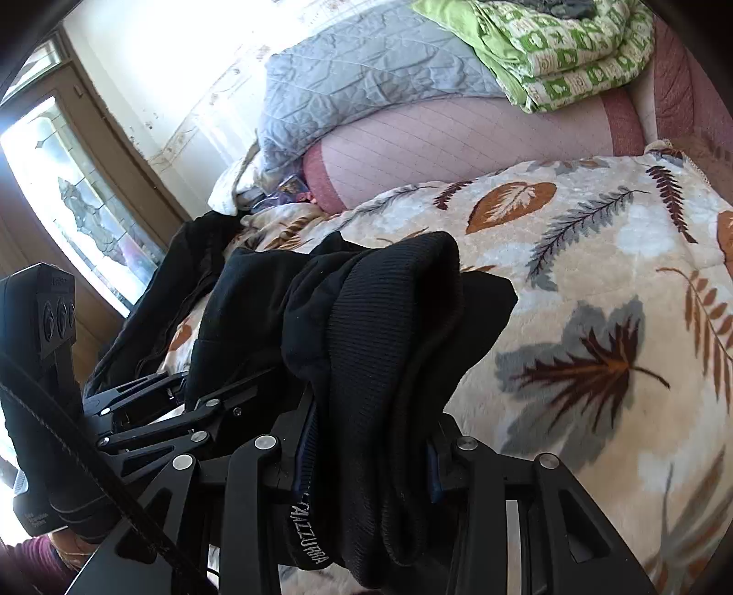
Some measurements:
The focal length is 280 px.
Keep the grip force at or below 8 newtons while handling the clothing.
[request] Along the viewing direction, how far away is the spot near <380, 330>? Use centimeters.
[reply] 9.2 cm
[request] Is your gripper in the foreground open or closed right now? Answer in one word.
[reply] Closed
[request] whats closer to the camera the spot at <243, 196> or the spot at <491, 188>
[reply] the spot at <491, 188>
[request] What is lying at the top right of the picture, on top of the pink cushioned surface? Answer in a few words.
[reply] A folded green and white patterned cloth
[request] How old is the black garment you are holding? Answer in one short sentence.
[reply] I can't tell the garment's age from this photo.
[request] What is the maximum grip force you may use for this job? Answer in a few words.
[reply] 8 newtons
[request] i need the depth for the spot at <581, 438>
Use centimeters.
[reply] 13.7 cm
